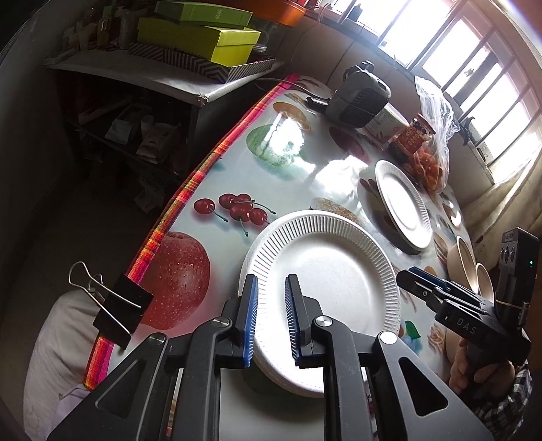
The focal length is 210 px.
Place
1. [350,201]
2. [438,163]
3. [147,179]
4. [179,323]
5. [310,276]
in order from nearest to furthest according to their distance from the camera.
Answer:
[179,323] < [310,276] < [350,201] < [438,163] < [147,179]

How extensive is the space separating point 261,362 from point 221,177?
0.569ft

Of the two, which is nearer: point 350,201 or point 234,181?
point 234,181

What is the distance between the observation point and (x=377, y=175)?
0.298 meters

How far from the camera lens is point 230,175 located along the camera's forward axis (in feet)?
0.706

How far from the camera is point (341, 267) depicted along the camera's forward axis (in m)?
0.208

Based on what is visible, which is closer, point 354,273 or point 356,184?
point 354,273

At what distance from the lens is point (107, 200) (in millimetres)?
708

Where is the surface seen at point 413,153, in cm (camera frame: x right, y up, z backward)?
(39.1, 18.7, -46.1)

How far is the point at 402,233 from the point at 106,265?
34.91 inches

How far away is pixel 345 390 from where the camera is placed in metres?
0.042

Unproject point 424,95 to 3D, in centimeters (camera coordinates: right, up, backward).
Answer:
(40.5, 33.3, -37.1)

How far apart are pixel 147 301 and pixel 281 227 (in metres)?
0.129

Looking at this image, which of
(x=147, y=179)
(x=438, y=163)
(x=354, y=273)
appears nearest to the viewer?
(x=354, y=273)

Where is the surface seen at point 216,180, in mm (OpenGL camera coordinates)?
(-55, 41, -206)

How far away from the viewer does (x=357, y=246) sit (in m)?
0.219

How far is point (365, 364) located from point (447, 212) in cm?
66.5

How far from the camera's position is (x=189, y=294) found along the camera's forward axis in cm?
14.5

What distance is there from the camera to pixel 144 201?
2.367 feet

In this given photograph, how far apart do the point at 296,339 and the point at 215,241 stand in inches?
4.69

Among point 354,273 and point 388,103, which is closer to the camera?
point 354,273

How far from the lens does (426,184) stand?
0.462 m

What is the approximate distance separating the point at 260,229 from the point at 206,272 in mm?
65
